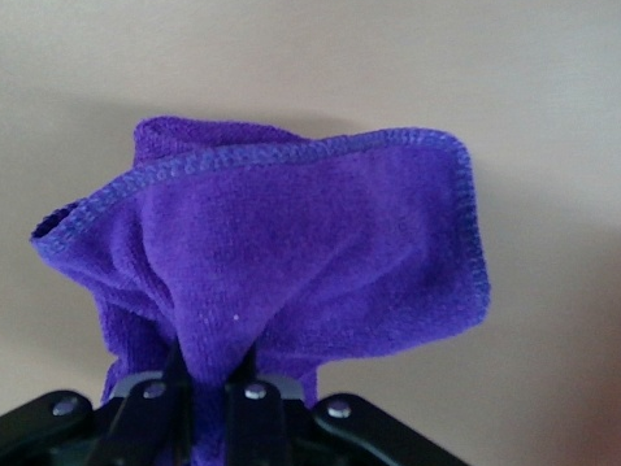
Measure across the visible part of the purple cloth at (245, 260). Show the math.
Actual size: about 13.1 cm
Endpoints: (106, 345), (452, 136)
Size in pixels = sqrt((452 - 106)^2 + (345 - 136)^2) = 404 px
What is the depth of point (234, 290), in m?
0.12
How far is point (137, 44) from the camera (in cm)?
21.5
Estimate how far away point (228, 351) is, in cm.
12.0
